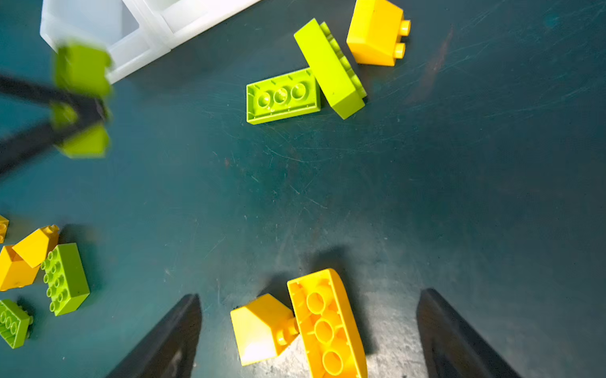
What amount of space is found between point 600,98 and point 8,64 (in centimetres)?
78.6

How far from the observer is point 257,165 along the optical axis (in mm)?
232

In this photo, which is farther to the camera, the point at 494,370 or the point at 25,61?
the point at 25,61

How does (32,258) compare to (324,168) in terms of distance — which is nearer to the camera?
(324,168)

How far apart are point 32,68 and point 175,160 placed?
0.386 m

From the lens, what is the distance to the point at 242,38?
25.0 centimetres

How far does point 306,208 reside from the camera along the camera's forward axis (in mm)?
212

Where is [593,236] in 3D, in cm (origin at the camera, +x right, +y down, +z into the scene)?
(15.2, 2.3, 14.8)

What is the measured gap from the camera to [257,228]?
227mm

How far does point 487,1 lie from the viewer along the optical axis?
0.564 feet

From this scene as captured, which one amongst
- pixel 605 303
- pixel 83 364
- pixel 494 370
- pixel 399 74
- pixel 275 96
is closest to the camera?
pixel 494 370

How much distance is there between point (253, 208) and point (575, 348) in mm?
208

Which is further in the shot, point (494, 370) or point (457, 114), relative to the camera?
point (457, 114)

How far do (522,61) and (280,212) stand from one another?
0.188 meters

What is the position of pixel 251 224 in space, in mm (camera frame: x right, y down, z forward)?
(-44, 27, 230)

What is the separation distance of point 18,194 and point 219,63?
0.390 meters

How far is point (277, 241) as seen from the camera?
0.219 meters

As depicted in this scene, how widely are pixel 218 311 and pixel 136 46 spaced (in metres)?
0.249

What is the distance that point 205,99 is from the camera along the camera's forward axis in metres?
0.262

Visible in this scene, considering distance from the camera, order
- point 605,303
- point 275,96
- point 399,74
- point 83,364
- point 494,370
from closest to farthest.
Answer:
point 494,370
point 605,303
point 399,74
point 275,96
point 83,364

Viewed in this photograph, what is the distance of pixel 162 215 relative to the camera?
10.69 inches

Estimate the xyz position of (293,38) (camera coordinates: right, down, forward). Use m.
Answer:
(-0.008, -0.125, 0.228)

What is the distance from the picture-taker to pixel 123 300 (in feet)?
0.930
